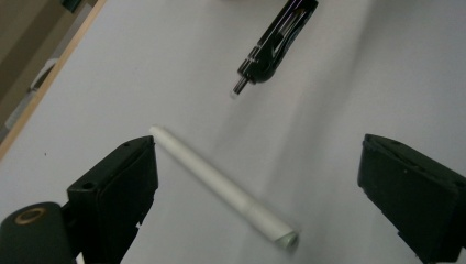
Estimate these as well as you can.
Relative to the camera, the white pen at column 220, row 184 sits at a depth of 6 in.
